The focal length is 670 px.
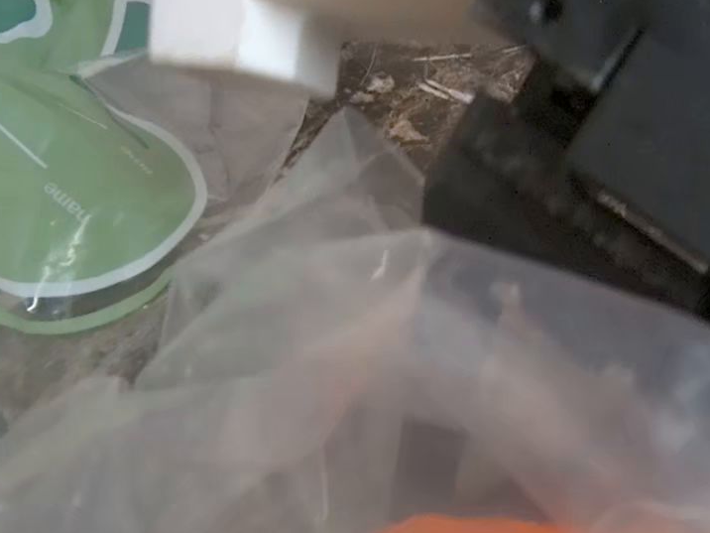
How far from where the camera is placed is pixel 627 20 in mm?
70

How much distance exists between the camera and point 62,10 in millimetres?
298

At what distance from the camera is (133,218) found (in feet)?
0.71

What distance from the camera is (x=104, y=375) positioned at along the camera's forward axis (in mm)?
185

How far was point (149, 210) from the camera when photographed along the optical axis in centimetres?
21.9

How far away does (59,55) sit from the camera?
0.28 m

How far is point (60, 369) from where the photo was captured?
0.19 metres

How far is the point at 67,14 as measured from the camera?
29.6 cm
